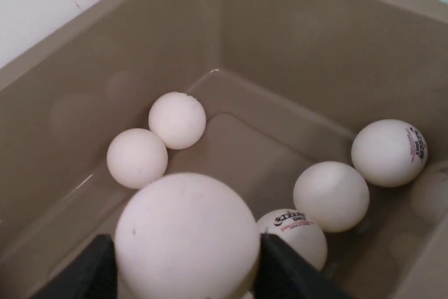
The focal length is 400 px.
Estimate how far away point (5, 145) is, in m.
0.240
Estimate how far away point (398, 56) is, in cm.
22.6
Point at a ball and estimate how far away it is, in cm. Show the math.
Pixel: (389, 153)
Edges: (364, 176), (416, 128)
Span in pixels = sqrt((416 - 364)^2 + (176 - 128)^2) = 71 px
Actual span ≈ 4.0 cm
Distance from the camera = focal length * actual span / span in pixels = 400 * 4.0 / 71 = 22.5 cm
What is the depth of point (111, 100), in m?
0.287
